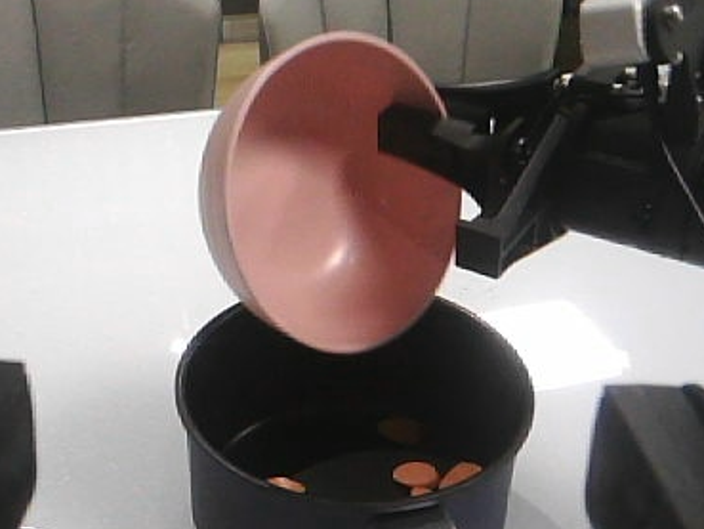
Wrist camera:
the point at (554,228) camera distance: 378 mm
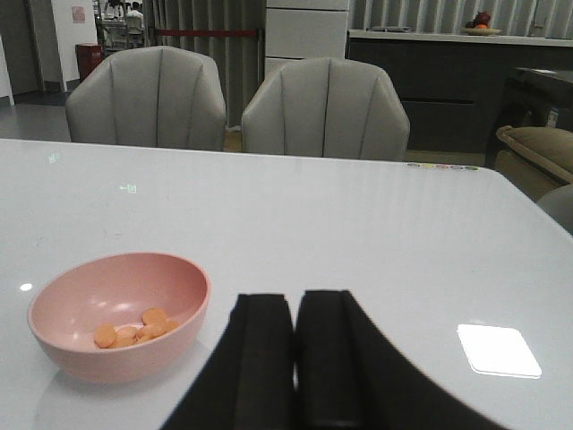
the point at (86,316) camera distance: 383 mm
